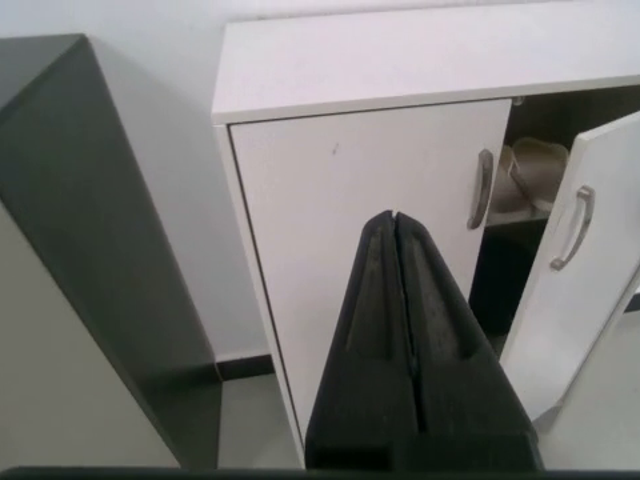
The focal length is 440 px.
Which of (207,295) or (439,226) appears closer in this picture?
(439,226)

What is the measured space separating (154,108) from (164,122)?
0.072 feet

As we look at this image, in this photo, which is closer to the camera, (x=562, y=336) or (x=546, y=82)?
(x=546, y=82)

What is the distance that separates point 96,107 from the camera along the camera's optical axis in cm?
56.0

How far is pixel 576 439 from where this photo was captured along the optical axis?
34.20 inches

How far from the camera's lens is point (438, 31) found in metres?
0.493

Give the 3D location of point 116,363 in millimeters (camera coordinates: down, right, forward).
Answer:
(145, -238, 537)

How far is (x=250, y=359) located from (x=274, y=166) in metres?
0.722

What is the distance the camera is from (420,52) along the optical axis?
0.432 m

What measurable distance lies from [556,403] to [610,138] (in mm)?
618

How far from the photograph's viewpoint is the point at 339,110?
351 mm

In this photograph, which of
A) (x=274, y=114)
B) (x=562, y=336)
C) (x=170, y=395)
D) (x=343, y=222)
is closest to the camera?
(x=274, y=114)

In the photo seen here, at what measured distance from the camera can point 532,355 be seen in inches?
20.80

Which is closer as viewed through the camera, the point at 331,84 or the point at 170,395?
the point at 331,84

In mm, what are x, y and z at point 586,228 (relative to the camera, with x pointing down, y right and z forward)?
(-10, 237, 374)

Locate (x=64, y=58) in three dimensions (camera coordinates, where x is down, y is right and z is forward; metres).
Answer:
(-0.196, -0.273, 0.499)

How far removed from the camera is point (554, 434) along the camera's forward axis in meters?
0.879

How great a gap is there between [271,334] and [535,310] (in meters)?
0.295

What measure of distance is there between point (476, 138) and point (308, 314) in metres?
0.264

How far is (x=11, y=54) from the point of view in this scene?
50.3 cm

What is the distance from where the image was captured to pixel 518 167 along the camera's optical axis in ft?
1.967

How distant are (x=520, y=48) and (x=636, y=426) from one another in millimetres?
877

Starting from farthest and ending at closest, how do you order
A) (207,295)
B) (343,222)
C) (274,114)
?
1. (207,295)
2. (343,222)
3. (274,114)
